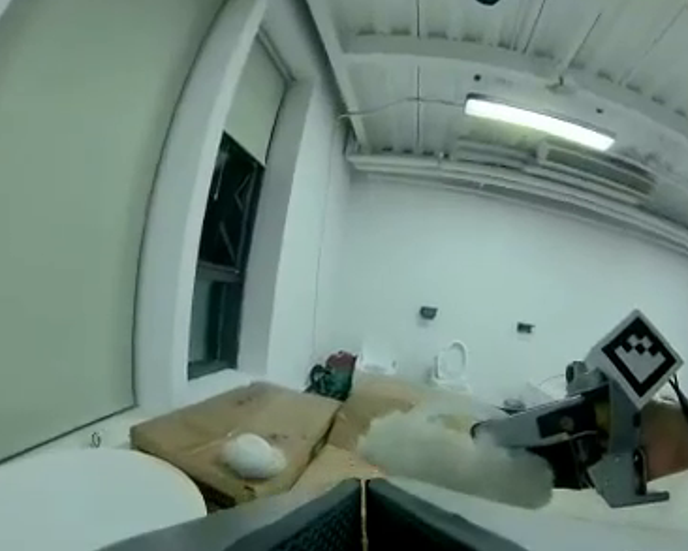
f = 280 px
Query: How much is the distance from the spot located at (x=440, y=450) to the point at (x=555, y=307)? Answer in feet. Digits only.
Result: 11
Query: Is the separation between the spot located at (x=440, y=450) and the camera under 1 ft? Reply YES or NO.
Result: YES
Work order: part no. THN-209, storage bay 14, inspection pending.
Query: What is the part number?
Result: THN-209
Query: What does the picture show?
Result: A wide-angle view of a white room with a window, a lit ceiling lamp, brown cushion-like surfaces holding a white rounded object and a fluffy pale item, and a device with a square black-and-white marker on the right.
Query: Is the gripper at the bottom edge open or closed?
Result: It looks closed
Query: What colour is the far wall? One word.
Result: White
